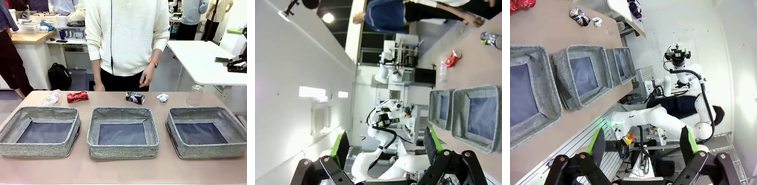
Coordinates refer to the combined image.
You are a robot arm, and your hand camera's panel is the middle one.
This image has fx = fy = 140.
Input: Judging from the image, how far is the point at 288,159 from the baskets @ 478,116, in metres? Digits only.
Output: 2.38
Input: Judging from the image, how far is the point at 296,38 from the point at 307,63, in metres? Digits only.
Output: 0.57
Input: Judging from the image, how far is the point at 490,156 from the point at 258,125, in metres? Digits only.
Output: 2.02
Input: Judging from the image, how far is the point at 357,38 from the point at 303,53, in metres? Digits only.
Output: 4.82
